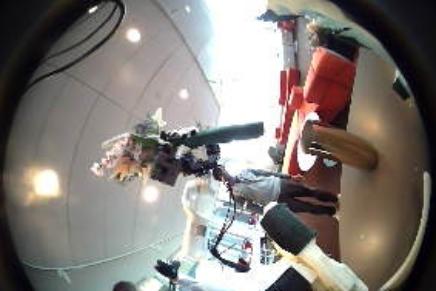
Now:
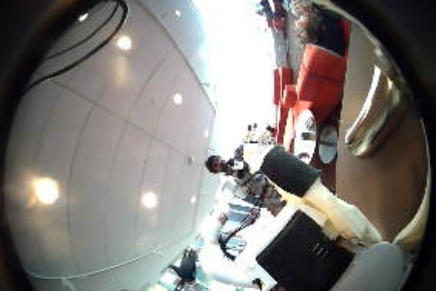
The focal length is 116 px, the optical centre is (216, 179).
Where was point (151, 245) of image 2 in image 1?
[150, 239]
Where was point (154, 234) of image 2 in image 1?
[153, 228]
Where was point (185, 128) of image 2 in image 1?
[190, 124]
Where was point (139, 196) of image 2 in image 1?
[140, 189]
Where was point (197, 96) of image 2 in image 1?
[204, 92]
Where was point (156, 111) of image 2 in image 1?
[161, 105]
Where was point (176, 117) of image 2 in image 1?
[181, 112]
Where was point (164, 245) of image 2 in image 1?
[162, 240]
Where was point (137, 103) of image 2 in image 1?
[143, 96]
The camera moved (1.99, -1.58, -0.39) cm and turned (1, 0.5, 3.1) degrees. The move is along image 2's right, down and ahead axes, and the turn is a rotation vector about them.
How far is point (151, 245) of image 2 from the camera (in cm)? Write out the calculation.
Same point in image 1: (150, 239)
Lens distortion: too large to triangulate
Estimated depth ≈ 213.5 cm
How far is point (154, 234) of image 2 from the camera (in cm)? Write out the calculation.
Same point in image 1: (153, 228)
Lens distortion: too large to triangulate
Estimated depth ≈ 222.7 cm
